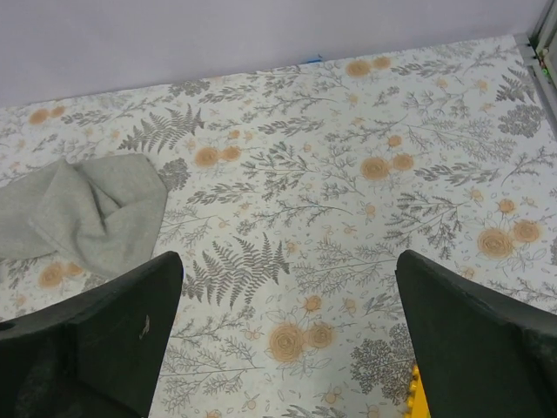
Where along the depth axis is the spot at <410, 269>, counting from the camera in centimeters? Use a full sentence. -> The z-distance from the camera to the spot at <410, 269> is 13.2cm.
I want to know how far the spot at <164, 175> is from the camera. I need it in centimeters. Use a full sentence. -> The spot at <164, 175> is at a depth of 60.5cm.
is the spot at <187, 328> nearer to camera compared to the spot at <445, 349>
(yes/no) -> No.
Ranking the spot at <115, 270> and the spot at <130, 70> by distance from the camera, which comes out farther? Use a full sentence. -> Comparing the spot at <130, 70> and the spot at <115, 270>, the more distant object is the spot at <130, 70>.
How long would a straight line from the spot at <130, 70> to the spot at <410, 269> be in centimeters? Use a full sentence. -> The direct distance between the spot at <130, 70> and the spot at <410, 269> works out to 69.4cm.
